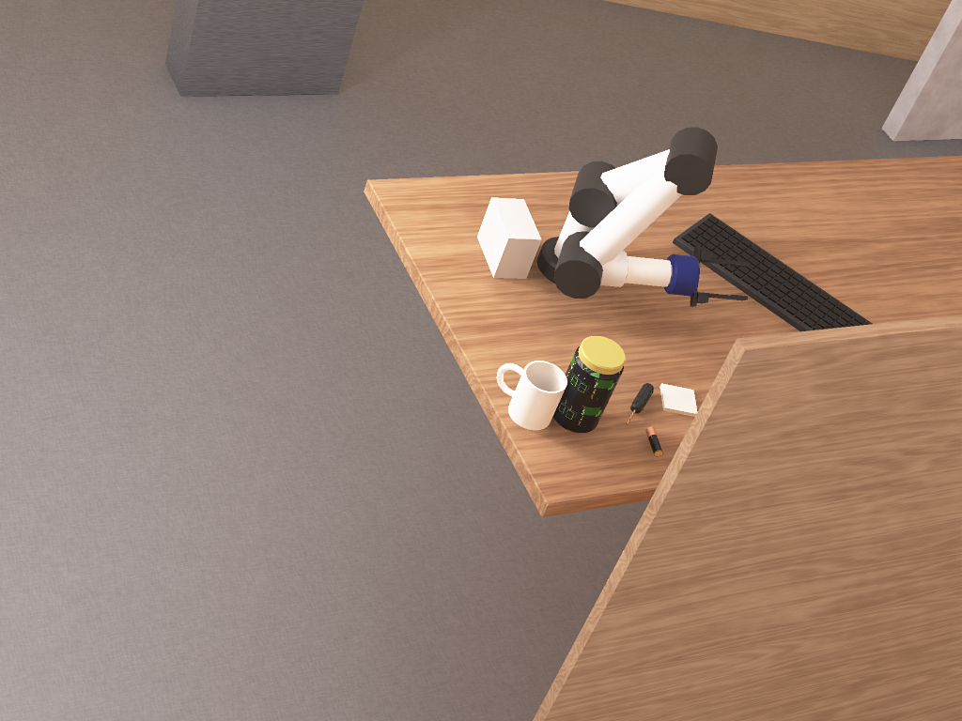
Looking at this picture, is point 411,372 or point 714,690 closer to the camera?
point 714,690

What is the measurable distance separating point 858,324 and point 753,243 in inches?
9.62

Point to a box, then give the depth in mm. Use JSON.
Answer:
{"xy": [508, 237], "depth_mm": 2600}

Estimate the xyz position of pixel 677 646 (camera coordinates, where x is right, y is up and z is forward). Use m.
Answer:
(0.290, -0.422, 2.361)

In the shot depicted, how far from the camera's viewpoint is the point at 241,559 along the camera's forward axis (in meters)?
3.051

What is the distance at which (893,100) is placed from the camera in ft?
16.816

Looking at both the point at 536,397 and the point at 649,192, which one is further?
the point at 649,192

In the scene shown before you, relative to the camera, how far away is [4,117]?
380.1 centimetres

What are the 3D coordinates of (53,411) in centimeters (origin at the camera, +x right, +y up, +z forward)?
(-85.2, -10.2, 318.4)

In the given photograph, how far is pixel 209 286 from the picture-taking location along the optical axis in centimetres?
357.8

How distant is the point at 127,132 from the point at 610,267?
68.31 inches

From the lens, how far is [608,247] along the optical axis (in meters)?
2.566

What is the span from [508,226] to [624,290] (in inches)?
9.83

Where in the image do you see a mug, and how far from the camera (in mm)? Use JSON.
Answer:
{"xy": [534, 393], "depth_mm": 2371}

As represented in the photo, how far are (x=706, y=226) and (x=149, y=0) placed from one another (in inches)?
81.34

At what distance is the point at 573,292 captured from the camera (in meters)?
2.593

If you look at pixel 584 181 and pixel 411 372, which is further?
pixel 411 372

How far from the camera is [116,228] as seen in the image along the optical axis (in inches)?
142.91

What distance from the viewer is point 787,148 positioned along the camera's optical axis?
15.496 ft
